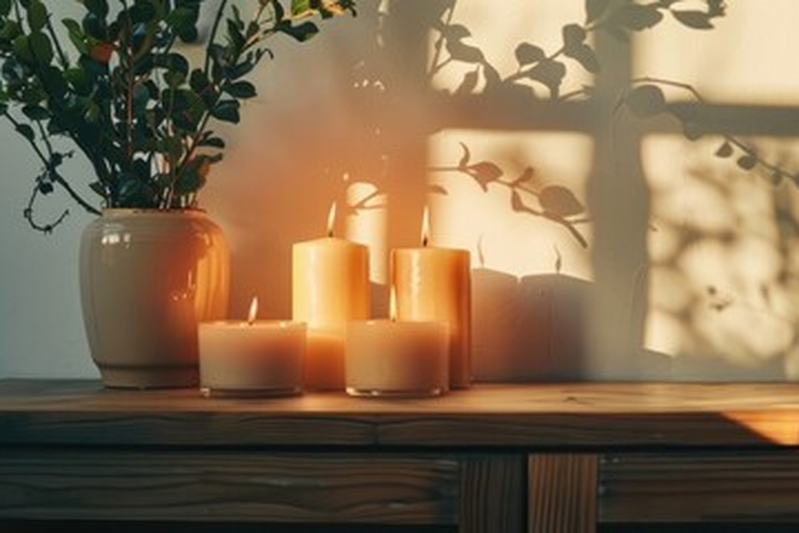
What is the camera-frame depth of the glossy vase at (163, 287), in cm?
138.1
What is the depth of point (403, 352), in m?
1.325
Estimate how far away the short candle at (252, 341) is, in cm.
131.0
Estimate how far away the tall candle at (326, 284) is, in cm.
142.6
